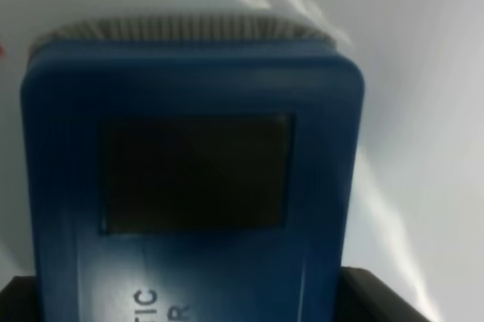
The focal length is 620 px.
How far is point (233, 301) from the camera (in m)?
0.109
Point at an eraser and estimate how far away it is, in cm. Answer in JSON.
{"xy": [191, 222], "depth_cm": 10.3}
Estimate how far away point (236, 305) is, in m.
0.109
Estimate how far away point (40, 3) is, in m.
0.108
